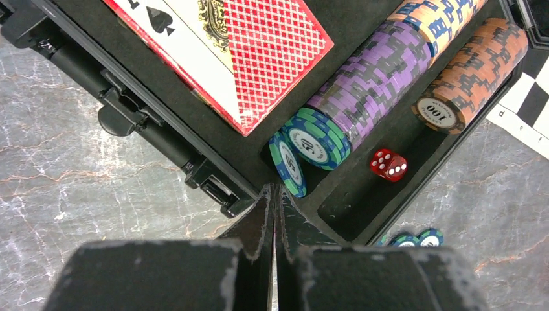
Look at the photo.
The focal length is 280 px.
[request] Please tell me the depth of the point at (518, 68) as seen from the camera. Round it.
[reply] Roughly 20 cm.
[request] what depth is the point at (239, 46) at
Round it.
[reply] Roughly 12 cm.
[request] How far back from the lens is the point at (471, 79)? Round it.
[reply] Roughly 17 cm.
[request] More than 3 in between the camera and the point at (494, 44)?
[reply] Yes.
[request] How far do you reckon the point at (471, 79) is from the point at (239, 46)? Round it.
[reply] Roughly 14 cm.
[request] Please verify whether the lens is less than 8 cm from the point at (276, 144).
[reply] No.
